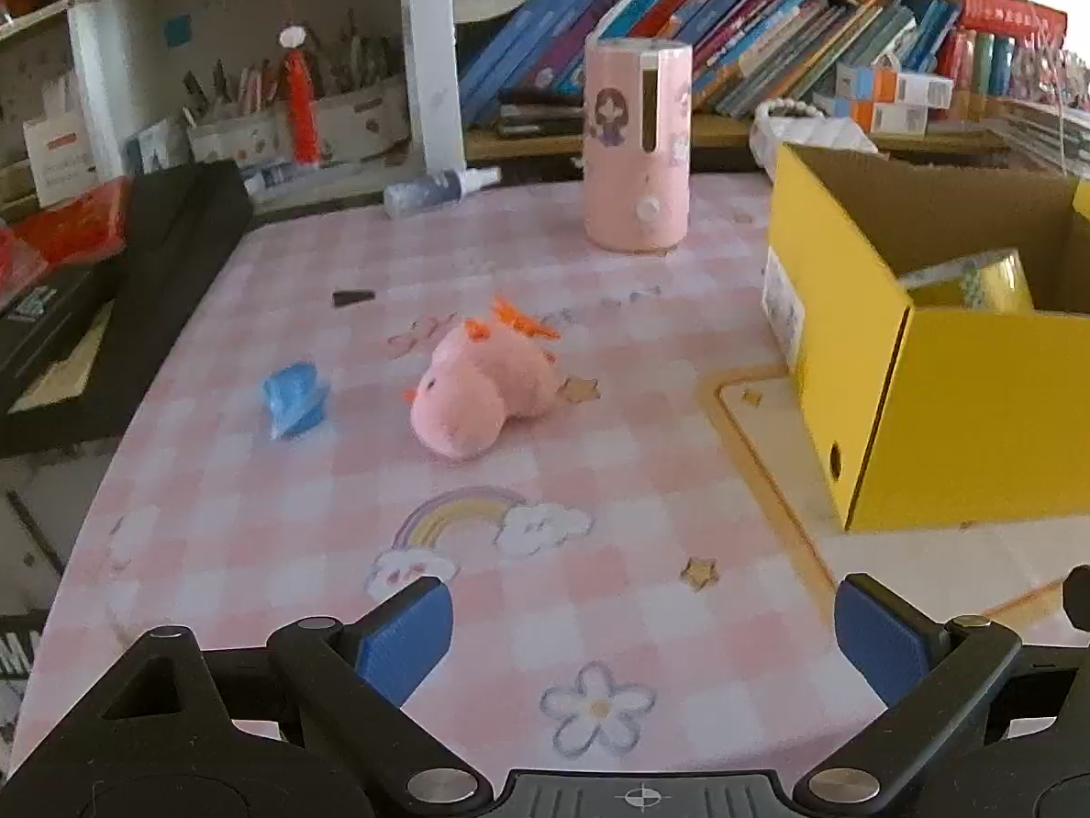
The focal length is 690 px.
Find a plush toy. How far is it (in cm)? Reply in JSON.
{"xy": [487, 372], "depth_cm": 33.0}
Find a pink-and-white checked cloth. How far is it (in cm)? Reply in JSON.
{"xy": [563, 542], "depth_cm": 29.7}
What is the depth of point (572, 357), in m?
0.412
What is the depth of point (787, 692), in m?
0.239
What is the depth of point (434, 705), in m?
0.230
